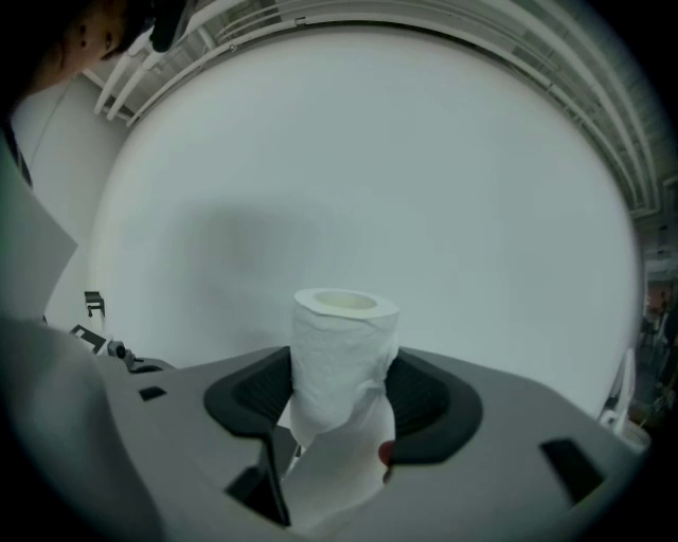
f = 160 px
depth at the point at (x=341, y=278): 21.0 centimetres.
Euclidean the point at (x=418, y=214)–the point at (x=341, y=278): 14.3 centimetres.
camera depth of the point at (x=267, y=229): 22.5 centimetres.
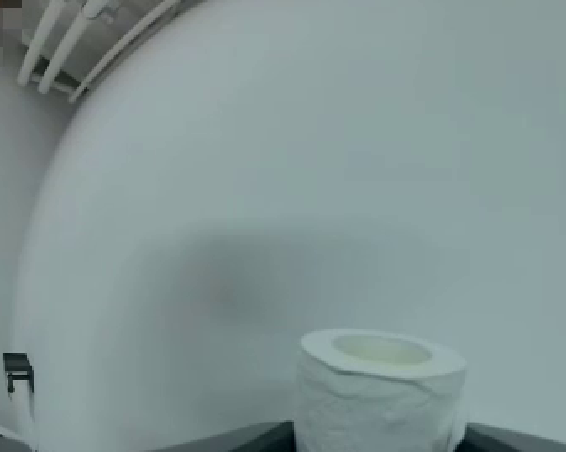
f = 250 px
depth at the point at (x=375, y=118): 23.7 centimetres.
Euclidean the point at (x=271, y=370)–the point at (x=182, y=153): 31.4 centimetres.
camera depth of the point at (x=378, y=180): 20.7 centimetres.
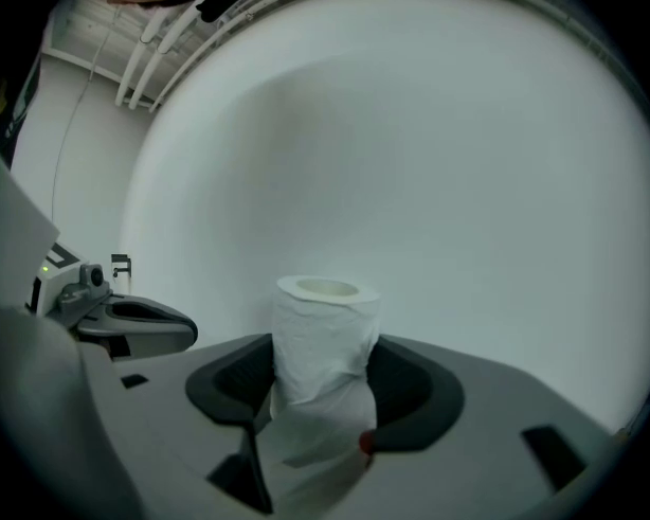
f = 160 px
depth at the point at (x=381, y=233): 13.0 centimetres.
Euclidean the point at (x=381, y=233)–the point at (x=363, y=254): 2.4 centimetres.
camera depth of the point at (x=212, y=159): 21.1 centimetres.
